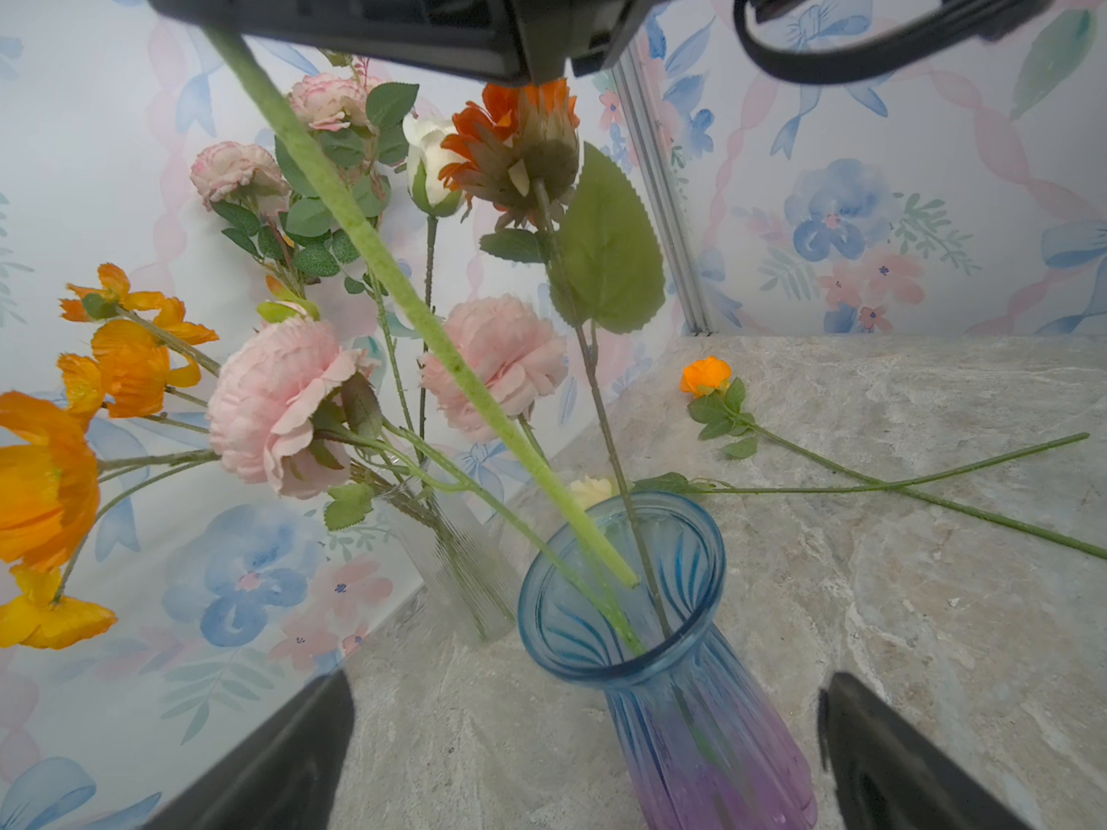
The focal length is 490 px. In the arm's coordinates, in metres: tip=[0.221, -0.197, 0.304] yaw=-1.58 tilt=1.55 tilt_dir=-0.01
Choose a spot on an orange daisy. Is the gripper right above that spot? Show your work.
Orange daisy: pixel (516, 145)
Spot straight below the gripper: below the image
Offset right in the image ≈ 0.005 m
Offset up in the image ≈ 0.243 m
Image right, in the arm's axes = (cos(yaw), sin(yaw)) = (cos(-1.58), sin(-1.58)) = (-0.009, -1.000)
Image up, in the arm's axes = (-sin(yaw), cos(yaw)) = (1.000, -0.009)
Move = offset right · image right + offset up · image up = 0.005 · (-0.009, -1.000) + 0.243 · (1.000, -0.009) = (0.243, -0.007) m
New position = tip + move = (0.221, -0.197) + (0.243, -0.007) = (0.464, -0.204) m
Distance to move = √(0.243² + (-0.007)²) = 0.243 m
Lined up (within 0.02 m)? 0.243 ≥ 0.02, so no
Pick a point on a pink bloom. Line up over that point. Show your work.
Pink bloom: pixel (276, 410)
Spot straight below the gripper: below the image
Offset right in the image ≈ -0.113 m
Offset up in the image ≈ 0.121 m
Image right, in the arm's axes = (cos(yaw), sin(yaw)) = (cos(-1.58), sin(-1.58)) = (-0.009, -1.000)
Image up, in the arm's axes = (-sin(yaw), cos(yaw)) = (1.000, -0.009)
Move = offset right · image right + offset up · image up = -0.113 · (-0.009, -1.000) + 0.121 · (1.000, -0.009) = (0.122, 0.112) m
New position = tip + move = (0.221, -0.197) + (0.122, 0.112) = (0.343, -0.085) m
Distance to move = √(0.122² + 0.112²) = 0.166 m
Lined up already (within 0.02 m)? 0.166 ≥ 0.02, so no
